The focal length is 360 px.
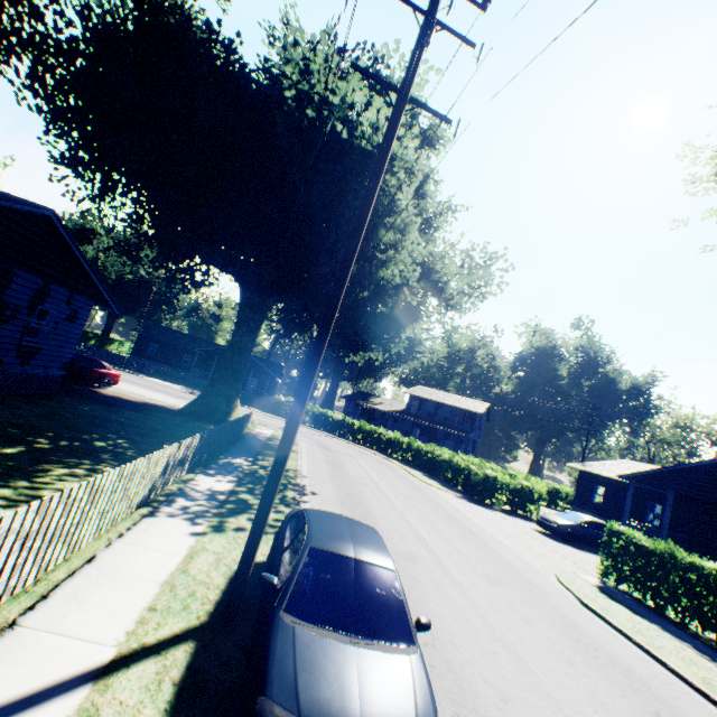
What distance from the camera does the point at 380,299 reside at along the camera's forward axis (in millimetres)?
21047

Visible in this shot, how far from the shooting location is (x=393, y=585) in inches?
185

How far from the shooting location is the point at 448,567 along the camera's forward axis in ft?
33.2

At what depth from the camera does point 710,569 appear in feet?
36.5

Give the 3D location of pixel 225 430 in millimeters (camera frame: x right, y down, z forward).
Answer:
(-5641, 3071, 15234)

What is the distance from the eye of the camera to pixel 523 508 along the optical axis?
2478 cm

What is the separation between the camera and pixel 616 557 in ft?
44.5

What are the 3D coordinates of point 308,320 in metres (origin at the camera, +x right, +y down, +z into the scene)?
(-3.99, -3.00, 28.66)

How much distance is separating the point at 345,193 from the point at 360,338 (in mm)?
9411

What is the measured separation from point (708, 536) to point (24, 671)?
108ft

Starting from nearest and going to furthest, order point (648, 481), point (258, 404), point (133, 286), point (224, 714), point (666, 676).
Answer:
point (224, 714) < point (666, 676) < point (648, 481) < point (258, 404) < point (133, 286)

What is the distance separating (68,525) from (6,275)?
37.3ft

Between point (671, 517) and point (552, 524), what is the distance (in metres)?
12.4

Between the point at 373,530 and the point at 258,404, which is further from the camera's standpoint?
the point at 258,404

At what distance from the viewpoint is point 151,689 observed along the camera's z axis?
3678 mm

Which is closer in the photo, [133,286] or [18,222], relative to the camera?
[18,222]

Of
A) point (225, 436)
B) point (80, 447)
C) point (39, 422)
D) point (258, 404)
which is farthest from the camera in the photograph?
point (258, 404)

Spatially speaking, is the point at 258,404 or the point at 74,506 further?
the point at 258,404

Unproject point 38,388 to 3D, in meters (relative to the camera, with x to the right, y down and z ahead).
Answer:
(-14.29, 1.33, 16.02)

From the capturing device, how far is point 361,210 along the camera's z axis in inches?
231

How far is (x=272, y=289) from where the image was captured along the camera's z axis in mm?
21125

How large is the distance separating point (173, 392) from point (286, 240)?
1946 cm

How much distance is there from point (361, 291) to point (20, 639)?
18.0 m
